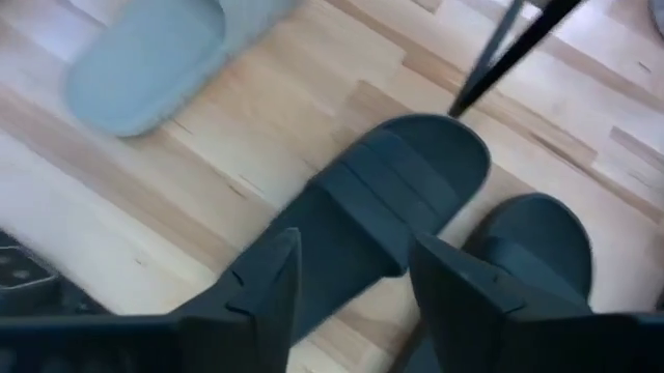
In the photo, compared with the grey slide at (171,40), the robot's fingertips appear lower.
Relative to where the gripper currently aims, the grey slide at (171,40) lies 142 mm to the left and 71 mm up.
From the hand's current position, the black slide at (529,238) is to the right.
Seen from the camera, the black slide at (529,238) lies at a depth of 251 mm.
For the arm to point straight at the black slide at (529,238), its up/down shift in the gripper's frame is 69 mm down.
